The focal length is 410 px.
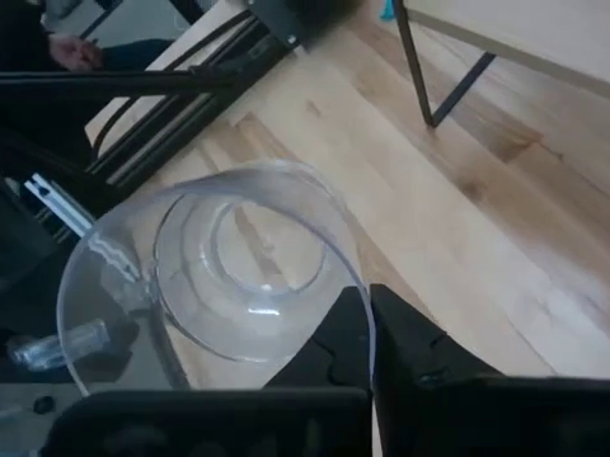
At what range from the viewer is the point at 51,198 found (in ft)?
1.518

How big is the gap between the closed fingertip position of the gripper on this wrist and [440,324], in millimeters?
250

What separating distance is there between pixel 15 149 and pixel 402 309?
48.1cm

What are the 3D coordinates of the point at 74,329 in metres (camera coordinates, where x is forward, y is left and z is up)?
(0.114, 0.063, -0.028)

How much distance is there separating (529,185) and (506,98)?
3.53 inches

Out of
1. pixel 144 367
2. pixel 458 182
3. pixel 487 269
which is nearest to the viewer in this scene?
pixel 144 367

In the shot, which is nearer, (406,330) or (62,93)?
(406,330)

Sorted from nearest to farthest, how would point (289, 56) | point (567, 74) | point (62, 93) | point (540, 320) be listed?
point (567, 74) < point (540, 320) < point (62, 93) < point (289, 56)

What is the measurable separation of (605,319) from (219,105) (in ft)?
1.480

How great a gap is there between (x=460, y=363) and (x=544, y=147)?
1.121 feet

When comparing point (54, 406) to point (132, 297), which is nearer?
point (132, 297)

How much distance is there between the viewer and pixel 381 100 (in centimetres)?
42.7

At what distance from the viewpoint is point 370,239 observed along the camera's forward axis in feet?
1.254

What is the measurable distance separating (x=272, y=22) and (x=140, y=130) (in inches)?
8.73

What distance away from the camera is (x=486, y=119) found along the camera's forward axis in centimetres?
37.2

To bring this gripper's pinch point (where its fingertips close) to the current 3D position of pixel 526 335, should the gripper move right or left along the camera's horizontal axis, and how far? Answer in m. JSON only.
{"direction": "right", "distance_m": 0.152}

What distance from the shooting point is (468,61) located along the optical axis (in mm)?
398

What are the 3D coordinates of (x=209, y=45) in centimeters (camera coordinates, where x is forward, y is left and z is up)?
(56.0, 12.9, 24.8)

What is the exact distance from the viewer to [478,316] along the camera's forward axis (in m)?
0.321

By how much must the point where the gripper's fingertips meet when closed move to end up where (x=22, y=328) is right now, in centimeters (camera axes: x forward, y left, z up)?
(0.6, 9.2, -0.9)

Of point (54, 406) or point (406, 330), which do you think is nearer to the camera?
point (406, 330)

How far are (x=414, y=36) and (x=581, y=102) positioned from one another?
7.08 inches

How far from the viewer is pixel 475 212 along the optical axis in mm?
349

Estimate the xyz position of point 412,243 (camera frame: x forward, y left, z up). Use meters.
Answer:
(0.364, -0.095, -0.013)

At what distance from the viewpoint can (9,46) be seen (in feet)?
2.350

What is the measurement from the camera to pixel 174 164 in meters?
0.529

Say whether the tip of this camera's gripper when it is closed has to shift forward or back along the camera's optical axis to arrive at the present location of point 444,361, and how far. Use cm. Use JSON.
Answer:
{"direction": "back", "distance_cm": 4.4}
